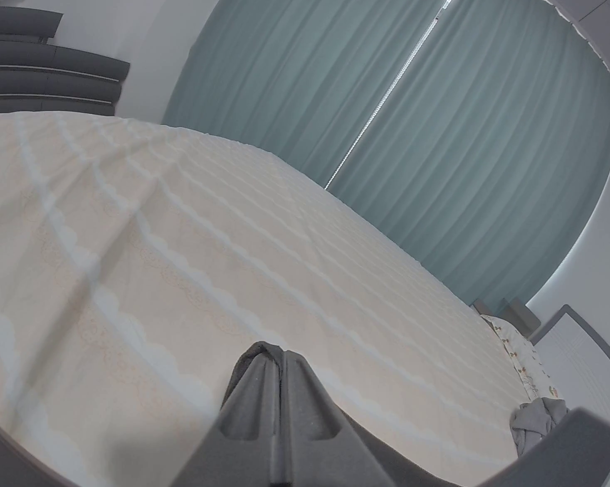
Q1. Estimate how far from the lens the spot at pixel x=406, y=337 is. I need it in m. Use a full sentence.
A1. From the lens, the spot at pixel x=406, y=337 is about 0.31 m away.

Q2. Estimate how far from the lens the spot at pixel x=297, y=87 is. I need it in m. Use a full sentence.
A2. From the lens, the spot at pixel x=297, y=87 is about 1.23 m away.

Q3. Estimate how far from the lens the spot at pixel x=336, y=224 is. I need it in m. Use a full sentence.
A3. From the lens, the spot at pixel x=336, y=224 is about 0.60 m away.

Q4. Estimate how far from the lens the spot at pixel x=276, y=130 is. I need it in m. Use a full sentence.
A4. From the lens, the spot at pixel x=276, y=130 is about 1.35 m away.

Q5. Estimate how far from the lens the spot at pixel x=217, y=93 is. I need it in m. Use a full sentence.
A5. From the lens, the spot at pixel x=217, y=93 is about 1.37 m away.

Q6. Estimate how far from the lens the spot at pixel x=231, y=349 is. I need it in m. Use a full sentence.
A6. From the lens, the spot at pixel x=231, y=349 is about 0.14 m away.

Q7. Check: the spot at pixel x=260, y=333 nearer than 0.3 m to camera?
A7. yes

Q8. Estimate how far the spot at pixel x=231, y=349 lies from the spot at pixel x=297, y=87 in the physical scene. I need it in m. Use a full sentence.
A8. The segment joining the spot at pixel x=297, y=87 and the spot at pixel x=231, y=349 has a length of 1.55 m.

